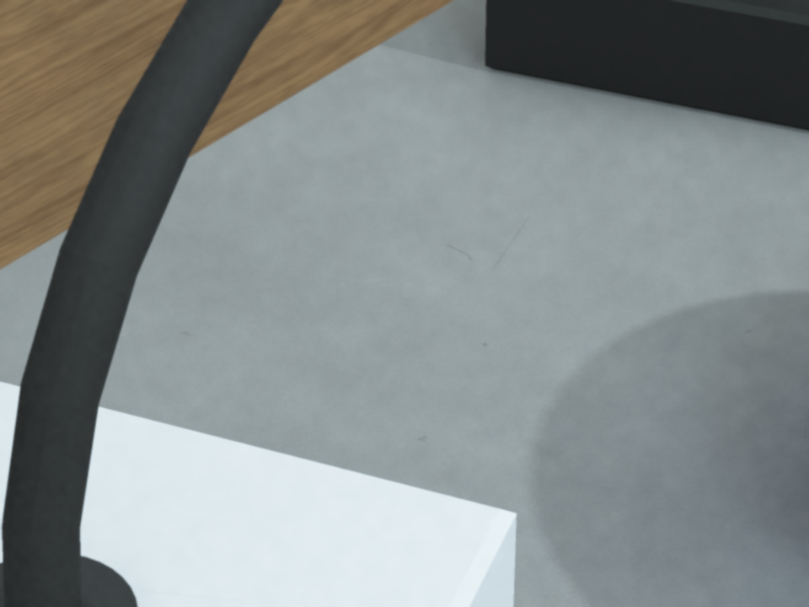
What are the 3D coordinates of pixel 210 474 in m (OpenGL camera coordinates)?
(-0.030, -0.026, -0.343)

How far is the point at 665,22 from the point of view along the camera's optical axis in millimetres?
639

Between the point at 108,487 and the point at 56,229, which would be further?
the point at 56,229

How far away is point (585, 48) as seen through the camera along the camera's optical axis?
2.145ft

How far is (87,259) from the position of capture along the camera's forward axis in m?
0.29

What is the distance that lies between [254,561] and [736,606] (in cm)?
19.2

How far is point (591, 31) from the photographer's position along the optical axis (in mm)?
650

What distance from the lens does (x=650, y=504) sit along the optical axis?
0.52 meters

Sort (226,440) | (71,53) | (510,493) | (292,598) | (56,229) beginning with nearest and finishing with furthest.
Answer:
(292,598) < (226,440) < (510,493) < (56,229) < (71,53)

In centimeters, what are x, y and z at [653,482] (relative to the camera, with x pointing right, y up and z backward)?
(5.9, -4.2, -52.4)

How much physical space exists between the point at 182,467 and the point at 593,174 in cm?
30.3

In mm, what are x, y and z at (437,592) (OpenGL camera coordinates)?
(5, -42, -322)

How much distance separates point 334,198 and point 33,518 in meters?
0.33

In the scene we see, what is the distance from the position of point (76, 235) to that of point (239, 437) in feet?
0.82

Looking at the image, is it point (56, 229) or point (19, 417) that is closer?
point (19, 417)

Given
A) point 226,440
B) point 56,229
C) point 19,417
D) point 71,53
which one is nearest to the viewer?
point 19,417

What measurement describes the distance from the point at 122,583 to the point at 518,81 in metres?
0.37

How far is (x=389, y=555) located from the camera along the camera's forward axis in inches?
12.94

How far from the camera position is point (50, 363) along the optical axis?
0.29m

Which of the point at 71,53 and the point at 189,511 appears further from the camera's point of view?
the point at 71,53

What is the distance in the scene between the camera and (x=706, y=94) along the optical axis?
64.8 cm

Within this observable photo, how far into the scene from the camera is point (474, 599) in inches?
12.80
